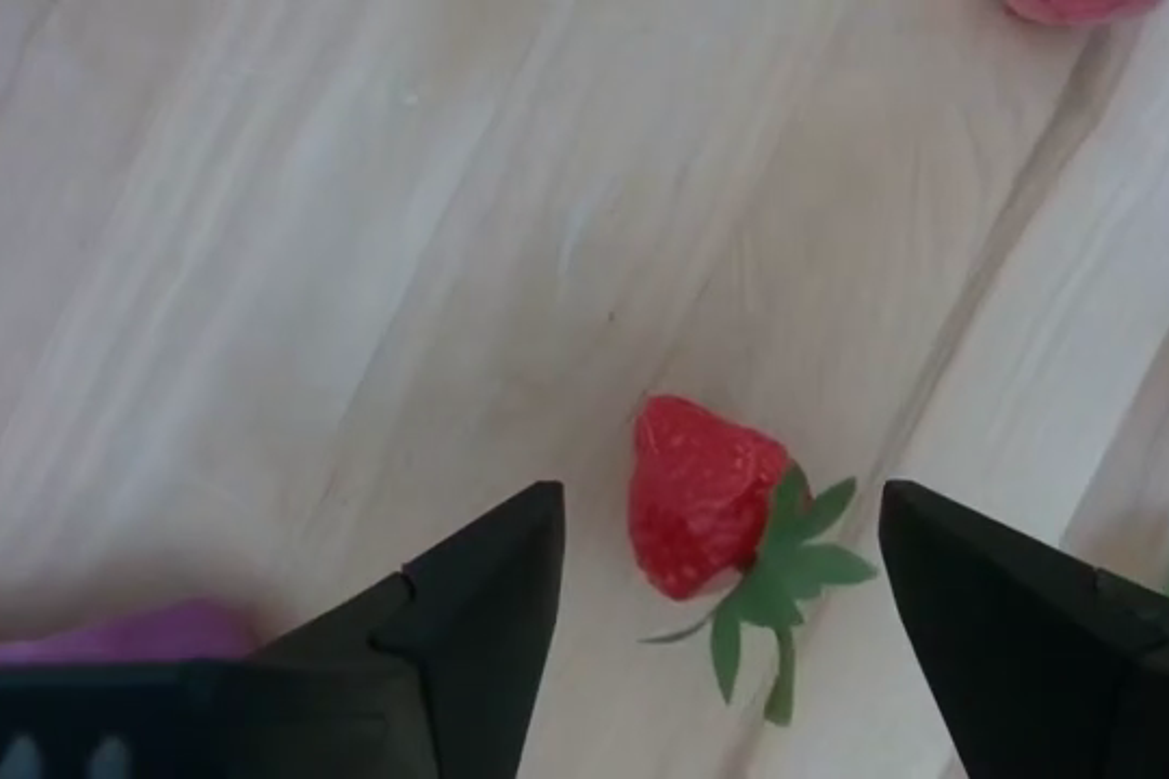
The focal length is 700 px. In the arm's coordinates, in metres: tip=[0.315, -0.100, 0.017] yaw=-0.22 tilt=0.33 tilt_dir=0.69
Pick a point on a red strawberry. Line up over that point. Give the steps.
Red strawberry: pixel (708, 516)
Where the gripper would land: (730, 518)
Error right in the image ≈ -0.005 m
Error up in the image ≈ 0.002 m
Image right, in the arm's axes = (cos(yaw), sin(yaw)) = (cos(-0.22), sin(-0.22)) = (0.976, -0.218)
Image up, in the arm's axes = (-sin(yaw), cos(yaw)) = (0.218, 0.976)
Move = error right × image right + error up × image up = -0.005 × (0.976, -0.218) + 0.002 × (0.218, 0.976) = (-0.004, 0.003) m
Goal = tip + move = (0.315, -0.100) + (-0.004, 0.003) = (0.311, -0.097) m
Length of the move = √((-0.004)² + 0.003²) = 0.005 m
Lined up before the move (within 0.02 m)? 0.005 < 0.02, so yes
